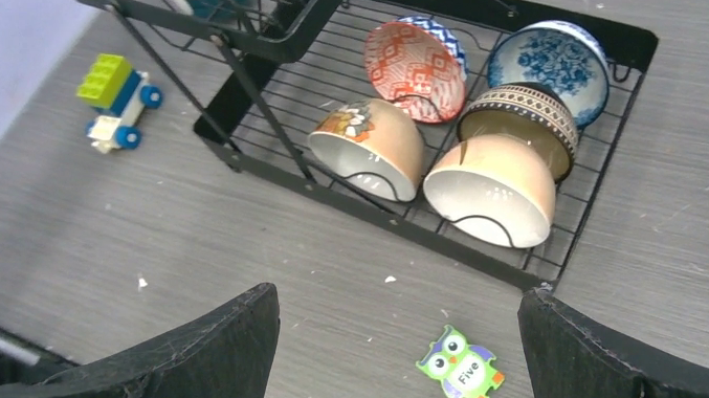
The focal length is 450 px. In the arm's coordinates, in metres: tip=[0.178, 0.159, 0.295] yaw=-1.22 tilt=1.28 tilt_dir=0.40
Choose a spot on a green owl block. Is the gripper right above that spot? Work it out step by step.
Green owl block: at (457, 362)
Where the gripper would land: (450, 384)
Error right in the image ≈ 0.007 m
Error up in the image ≈ 0.018 m
Image right, in the arm's axes = (cos(yaw), sin(yaw)) = (cos(-1.22), sin(-1.22)) = (0.344, -0.939)
Image up, in the arm's axes = (-sin(yaw), cos(yaw)) = (0.939, 0.344)
Move = error right · image right + error up · image up = 0.007 · (0.344, -0.939) + 0.018 · (0.939, 0.344) = (0.019, 0.000) m
Goal = tip + move = (0.178, 0.159) + (0.019, 0.000) = (0.197, 0.159) m
Length of the move = √(0.019² + 0.000²) = 0.019 m
Lined up (within 0.02 m)? 0.019 < 0.02, so yes
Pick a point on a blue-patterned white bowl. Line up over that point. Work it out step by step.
Blue-patterned white bowl: at (423, 22)
Where the gripper would land: (450, 384)
Error right in the image ≈ -0.007 m
Error up in the image ≈ 0.313 m
Image right, in the arm's axes = (cos(yaw), sin(yaw)) = (cos(-1.22), sin(-1.22)) = (0.344, -0.939)
Image up, in the arm's axes = (-sin(yaw), cos(yaw)) = (0.939, 0.344)
Move = error right · image right + error up · image up = -0.007 · (0.344, -0.939) + 0.313 · (0.939, 0.344) = (0.291, 0.114) m
Goal = tip + move = (0.178, 0.159) + (0.291, 0.114) = (0.469, 0.273) m
Length of the move = √(0.291² + 0.114²) = 0.313 m
Lined up to begin with (within 0.02 m)? 0.313 ≥ 0.02, so no
